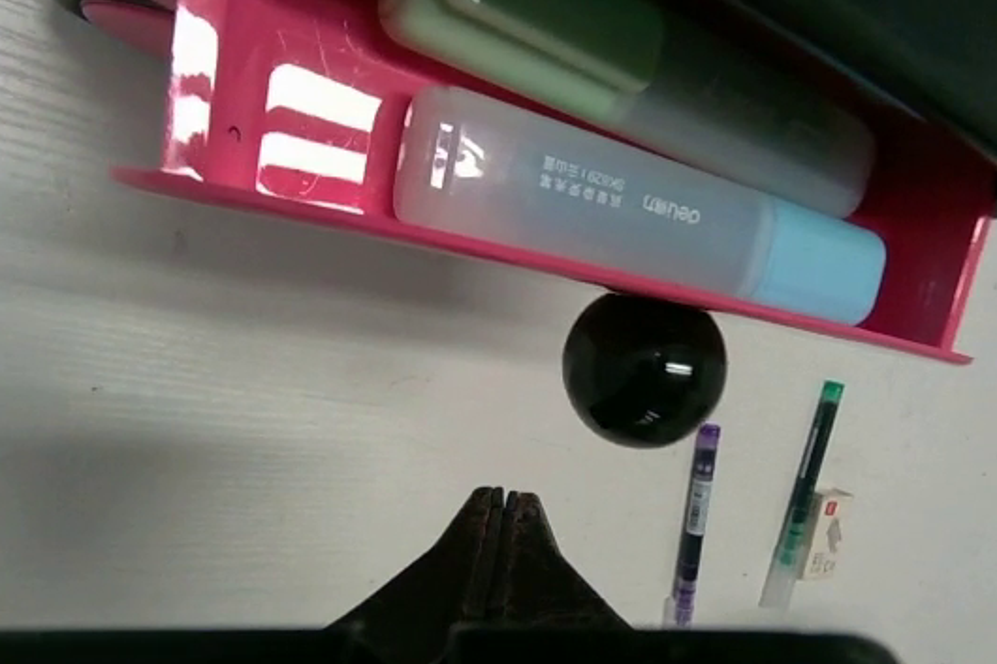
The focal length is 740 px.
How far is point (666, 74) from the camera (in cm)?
12.5
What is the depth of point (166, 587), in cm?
25.1
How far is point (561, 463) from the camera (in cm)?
33.3
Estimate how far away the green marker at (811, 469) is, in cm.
45.2
